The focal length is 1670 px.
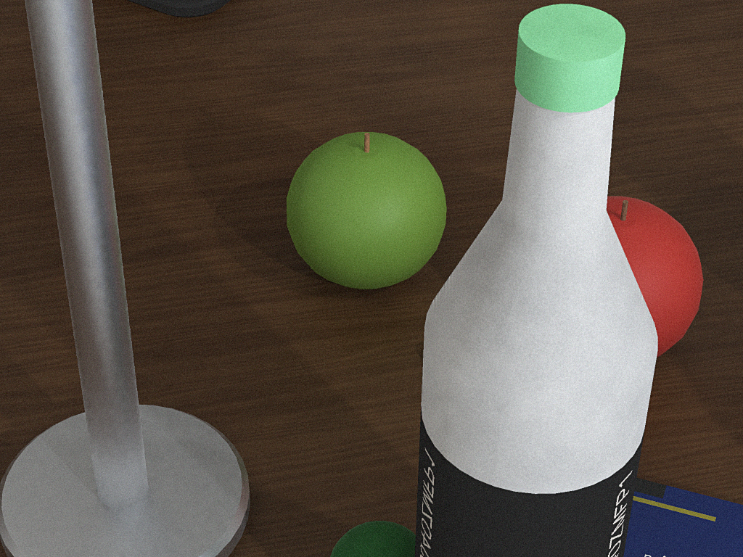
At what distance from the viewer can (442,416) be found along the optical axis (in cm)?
54.2

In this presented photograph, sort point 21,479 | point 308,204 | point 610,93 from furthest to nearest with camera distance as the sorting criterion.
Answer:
point 308,204 → point 21,479 → point 610,93

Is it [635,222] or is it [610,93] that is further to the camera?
[635,222]

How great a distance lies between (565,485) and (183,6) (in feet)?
1.868

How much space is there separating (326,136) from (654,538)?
35.5 centimetres

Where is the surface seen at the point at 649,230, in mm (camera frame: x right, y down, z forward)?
(127, -22, 762)

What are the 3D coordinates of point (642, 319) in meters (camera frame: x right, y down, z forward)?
(0.086, 0.013, 0.529)

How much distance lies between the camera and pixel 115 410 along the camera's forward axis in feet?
2.210

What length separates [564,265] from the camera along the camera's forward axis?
1.646 feet

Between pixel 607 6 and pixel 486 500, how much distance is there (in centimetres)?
56.7

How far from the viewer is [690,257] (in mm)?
767

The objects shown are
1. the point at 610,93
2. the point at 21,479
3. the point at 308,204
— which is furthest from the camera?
the point at 308,204

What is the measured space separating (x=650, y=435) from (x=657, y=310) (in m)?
0.059

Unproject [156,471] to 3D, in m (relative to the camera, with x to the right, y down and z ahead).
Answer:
(-0.094, 0.084, 0.729)

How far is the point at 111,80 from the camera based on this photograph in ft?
3.216

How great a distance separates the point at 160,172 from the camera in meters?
0.914

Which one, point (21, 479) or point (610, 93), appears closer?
point (610, 93)

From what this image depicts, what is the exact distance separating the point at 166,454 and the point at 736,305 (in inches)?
11.71

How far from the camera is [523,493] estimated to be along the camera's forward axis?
540 millimetres

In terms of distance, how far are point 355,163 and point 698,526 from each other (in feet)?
0.800

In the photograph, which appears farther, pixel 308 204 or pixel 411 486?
pixel 308 204

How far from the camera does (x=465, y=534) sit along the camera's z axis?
1.853ft

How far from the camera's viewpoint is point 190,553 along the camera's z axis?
694 mm
